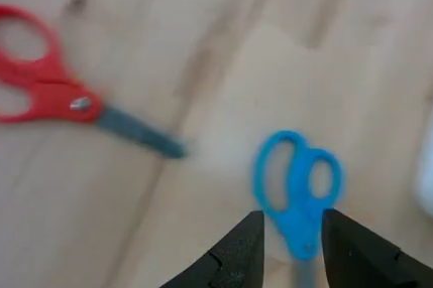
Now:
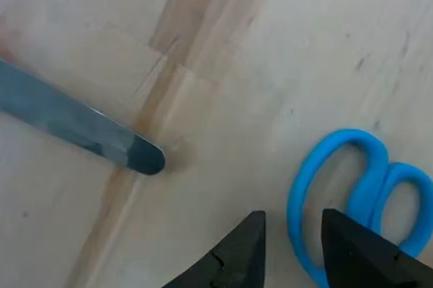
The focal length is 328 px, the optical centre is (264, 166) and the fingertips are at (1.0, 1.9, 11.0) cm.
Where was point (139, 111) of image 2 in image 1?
[171, 124]
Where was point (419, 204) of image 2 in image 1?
[332, 173]
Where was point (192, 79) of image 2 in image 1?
[197, 107]
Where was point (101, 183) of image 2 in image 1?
[150, 165]
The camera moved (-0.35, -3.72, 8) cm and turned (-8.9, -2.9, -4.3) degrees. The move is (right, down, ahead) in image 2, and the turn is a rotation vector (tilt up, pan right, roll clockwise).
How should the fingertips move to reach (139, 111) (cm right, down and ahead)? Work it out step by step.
In image 1: (171, 124)
Lens distortion: small
Without the rotation = (171, 124) rotated by (8.9, 2.9, 4.3) degrees = (191, 65)
Parallax in x = 191 - 139 = 52 px
Pixels from centre = 191 - 264 = -73 px
Depth = (focal length * move right - pixels from centre * move ahead) / parallax = (328 * (-0.35) - (-73) * 8) / 52 = (-114.8 - (-584)) / 52 = 469.2 / 52 = 9.0 cm
Right of the camera = (x - centre x) * depth / focal length = (139 - 264) * 9.0 / 328 = -3.4 cm
Down from the camera = (y - centre y) * depth / focal length = (111 - 166) * 9.0 / 328 = -1.5 cm
Offset = (right, down, depth) - fingertips = (-3.4, -1.5, 9.0) - (1.0, 1.9, 11.0) = (-4.4, -3.4, -2.0) cm
Between the fingers? no
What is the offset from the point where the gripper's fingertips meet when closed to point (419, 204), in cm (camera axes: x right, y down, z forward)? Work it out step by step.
In image 1: (332, 173)
Lens distortion: small
Without the rotation = (332, 173) rotated by (8.9, 2.9, 4.3) degrees = (351, 127)
Parallax in y = 127 - 204 = -77 px
Pixels from centre = 127 - 166 = -39 px
Depth = (focal length * move down - pixels from centre * move ahead) / parallax = (328 * (-3.72) - (-39) * 8) / (-77) = (-1220.16 - (-312)) / (-77) = -908.16 / (-77) = 11.8 cm
Right of the camera = (x - centre x) * depth / focal length = (419 - 264) * 11.8 / 328 = 5.6 cm
Down from the camera = (y - centre y) * depth / focal length = (204 - 166) * 11.8 / 328 = 1.4 cm
Offset = (right, down, depth) - fingertips = (5.6, 1.4, 11.8) - (1.0, 1.9, 11.0) = (4.6, -0.5, 0.8) cm
Between the fingers? maybe
